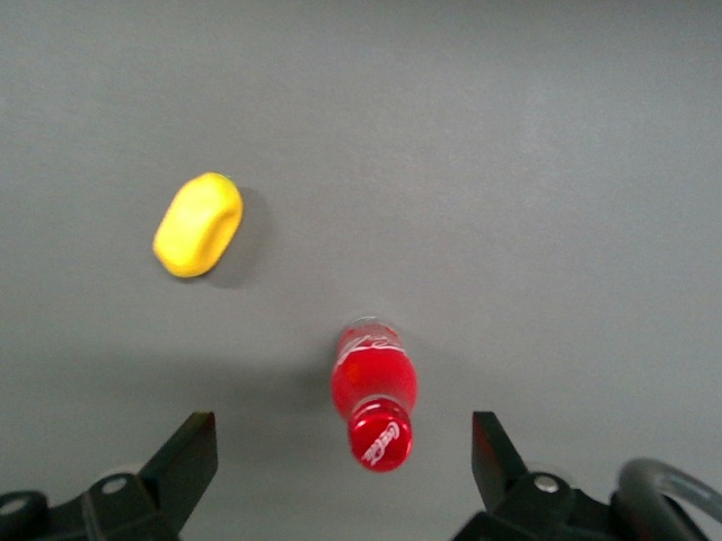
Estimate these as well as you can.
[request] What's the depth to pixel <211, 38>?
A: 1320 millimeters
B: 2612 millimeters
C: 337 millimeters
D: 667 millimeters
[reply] C: 337 millimeters
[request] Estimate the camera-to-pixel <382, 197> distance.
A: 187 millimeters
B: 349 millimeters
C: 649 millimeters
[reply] B: 349 millimeters
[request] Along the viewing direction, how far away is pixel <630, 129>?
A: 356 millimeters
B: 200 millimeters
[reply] A: 356 millimeters
